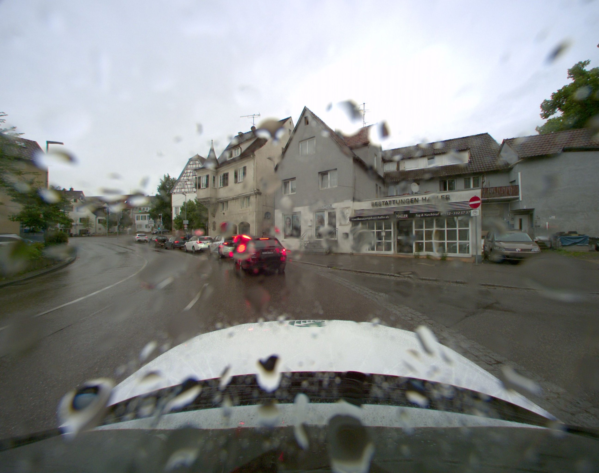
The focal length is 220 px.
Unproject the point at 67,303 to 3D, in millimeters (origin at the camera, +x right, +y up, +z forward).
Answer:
(-5828, -1653, 5519)

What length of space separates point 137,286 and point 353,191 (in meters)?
13.2

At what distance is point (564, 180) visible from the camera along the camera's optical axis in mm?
16824

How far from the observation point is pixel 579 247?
48.1ft

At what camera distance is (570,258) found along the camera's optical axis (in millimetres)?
12426

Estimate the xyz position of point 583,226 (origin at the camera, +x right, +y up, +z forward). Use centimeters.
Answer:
(2043, 59, 1637)

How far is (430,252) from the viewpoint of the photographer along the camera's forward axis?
12.5 m

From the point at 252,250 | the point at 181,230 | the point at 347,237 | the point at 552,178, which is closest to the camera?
the point at 252,250

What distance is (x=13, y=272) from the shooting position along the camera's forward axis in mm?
9102

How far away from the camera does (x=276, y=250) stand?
27.9 feet

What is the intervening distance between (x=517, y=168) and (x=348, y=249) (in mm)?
15726

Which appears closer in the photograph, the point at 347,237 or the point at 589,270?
the point at 589,270

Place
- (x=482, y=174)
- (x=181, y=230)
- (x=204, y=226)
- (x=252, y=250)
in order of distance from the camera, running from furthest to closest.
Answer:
1. (x=181, y=230)
2. (x=204, y=226)
3. (x=482, y=174)
4. (x=252, y=250)

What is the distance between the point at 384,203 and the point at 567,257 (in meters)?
10.2

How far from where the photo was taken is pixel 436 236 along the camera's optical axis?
42.6 feet

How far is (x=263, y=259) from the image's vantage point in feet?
27.1

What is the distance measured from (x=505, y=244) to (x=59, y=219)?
23959 millimetres

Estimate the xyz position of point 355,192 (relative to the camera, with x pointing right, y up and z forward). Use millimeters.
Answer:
(3672, 3033, 16042)

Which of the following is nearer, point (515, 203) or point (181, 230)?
point (515, 203)

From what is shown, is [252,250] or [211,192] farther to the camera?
[211,192]

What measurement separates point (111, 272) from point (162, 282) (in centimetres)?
443

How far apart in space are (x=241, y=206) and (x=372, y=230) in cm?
1477

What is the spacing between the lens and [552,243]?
16.0 metres
